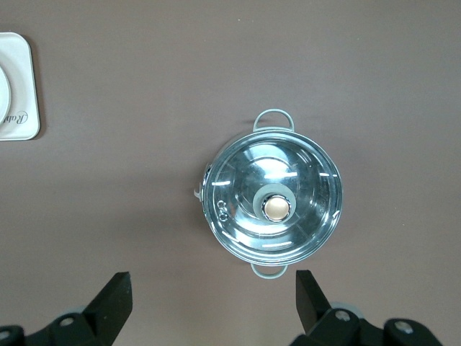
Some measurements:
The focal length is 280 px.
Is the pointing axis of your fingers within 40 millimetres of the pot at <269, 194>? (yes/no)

no

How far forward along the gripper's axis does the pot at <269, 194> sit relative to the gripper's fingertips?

Roughly 28.0 centimetres ahead of the tips.

